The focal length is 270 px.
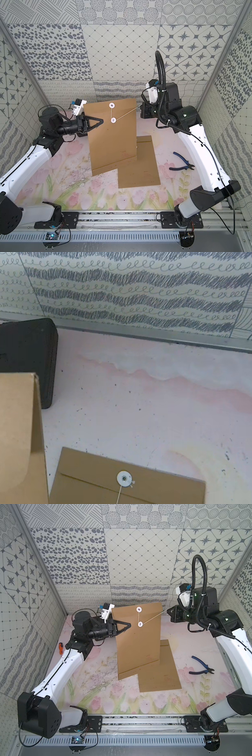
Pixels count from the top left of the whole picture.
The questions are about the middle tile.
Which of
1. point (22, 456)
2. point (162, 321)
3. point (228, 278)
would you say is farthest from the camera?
point (162, 321)

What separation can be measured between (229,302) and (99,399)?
274mm

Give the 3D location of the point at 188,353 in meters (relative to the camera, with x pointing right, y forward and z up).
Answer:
(0.110, 0.595, 0.044)

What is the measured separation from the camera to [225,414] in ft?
1.757

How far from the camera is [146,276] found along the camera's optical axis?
1.732 ft

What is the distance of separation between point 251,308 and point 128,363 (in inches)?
8.67

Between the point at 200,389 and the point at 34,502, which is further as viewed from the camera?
the point at 200,389

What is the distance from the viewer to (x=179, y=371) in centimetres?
57.8

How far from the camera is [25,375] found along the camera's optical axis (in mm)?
113

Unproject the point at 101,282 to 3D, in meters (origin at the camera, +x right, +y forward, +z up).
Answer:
(-0.051, 0.556, 0.177)

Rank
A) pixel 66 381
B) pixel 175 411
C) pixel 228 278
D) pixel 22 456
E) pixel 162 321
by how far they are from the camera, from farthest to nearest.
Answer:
pixel 162 321 → pixel 66 381 → pixel 175 411 → pixel 228 278 → pixel 22 456

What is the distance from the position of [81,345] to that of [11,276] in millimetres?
224

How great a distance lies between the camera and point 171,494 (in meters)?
0.475

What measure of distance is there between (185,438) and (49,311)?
0.410 meters

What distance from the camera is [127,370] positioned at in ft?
1.920

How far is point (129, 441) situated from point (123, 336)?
218 mm

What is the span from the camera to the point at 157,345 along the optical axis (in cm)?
60.8

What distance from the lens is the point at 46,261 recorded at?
53.3 centimetres

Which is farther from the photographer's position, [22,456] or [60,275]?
[60,275]

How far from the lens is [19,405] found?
0.370 ft

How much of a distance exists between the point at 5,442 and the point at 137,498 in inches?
15.61

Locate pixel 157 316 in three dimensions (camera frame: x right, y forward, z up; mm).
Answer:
(56, 608, 118)

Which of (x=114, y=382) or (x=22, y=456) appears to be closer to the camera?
(x=22, y=456)
